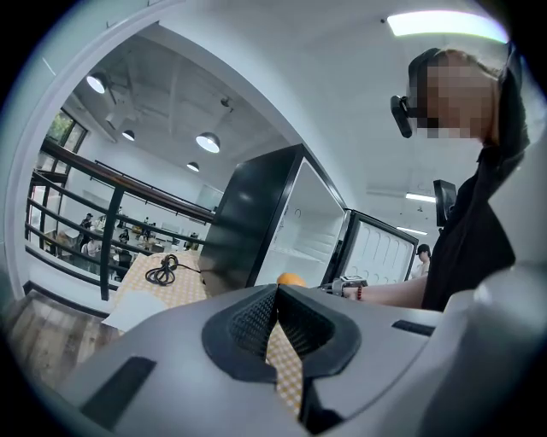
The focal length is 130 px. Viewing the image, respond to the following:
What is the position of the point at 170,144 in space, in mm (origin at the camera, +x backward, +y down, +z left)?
(-3418, -2664, 3682)

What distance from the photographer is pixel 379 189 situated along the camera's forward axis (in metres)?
3.64

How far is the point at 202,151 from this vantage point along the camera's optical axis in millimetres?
4000

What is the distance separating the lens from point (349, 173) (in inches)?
112.15

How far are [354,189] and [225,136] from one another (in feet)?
13.37

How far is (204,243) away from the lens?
49.8cm

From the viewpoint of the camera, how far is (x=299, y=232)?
668 millimetres

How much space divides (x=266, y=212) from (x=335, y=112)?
2957 millimetres

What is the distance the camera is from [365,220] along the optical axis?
0.51 meters

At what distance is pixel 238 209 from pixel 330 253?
0.42 meters

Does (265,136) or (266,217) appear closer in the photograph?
(266,217)

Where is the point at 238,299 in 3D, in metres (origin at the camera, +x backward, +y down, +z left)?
(-0.077, 0.054, 0.024)

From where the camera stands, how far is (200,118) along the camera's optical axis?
2.69 meters

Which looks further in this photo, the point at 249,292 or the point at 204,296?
the point at 204,296

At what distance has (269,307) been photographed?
0.303ft

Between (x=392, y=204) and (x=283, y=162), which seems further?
(x=392, y=204)

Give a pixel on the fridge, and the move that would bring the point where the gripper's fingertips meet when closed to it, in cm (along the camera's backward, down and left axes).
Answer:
[255, 223], offset (-18.6, -4.5, 5.2)

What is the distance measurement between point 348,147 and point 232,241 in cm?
340.2
